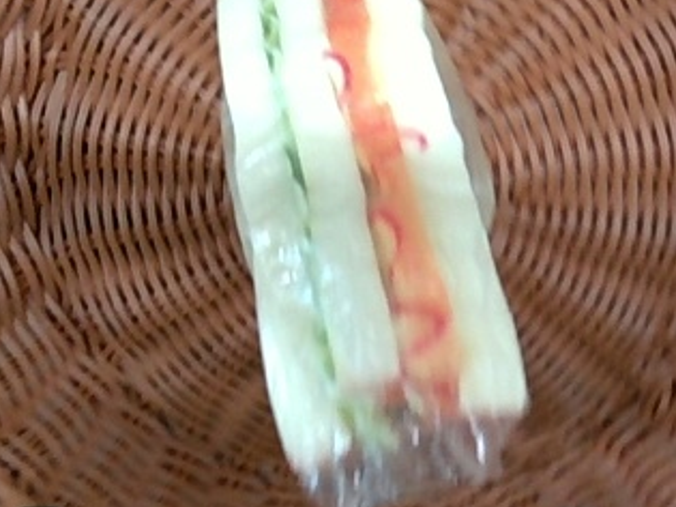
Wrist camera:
- From the camera, how far is the sandwich seen at [361, 267]?
- 0.158 m
- Range to point [505, 224]?
- 0.266 m
- Measure point [539, 432] to the sandwich seen at [361, 267], straight line.
- 0.144 m
- What's the depth to point [539, 432]?
- 0.275 m
- Tell me how far into the scene point [200, 426] sits, measured from the camera.
- 0.281 m
- Camera-to-point [174, 422] range?
- 0.282 m
- Depth reading at point [202, 267]?
- 0.274 m
- How far is point [183, 338] from me, looking through this camera?
- 0.278 m
